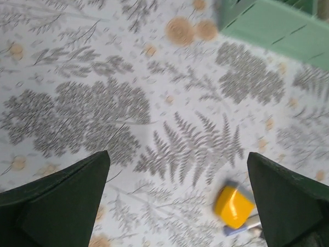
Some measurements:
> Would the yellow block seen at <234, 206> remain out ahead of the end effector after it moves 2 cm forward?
Yes.
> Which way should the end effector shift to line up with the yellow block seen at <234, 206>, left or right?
Right.
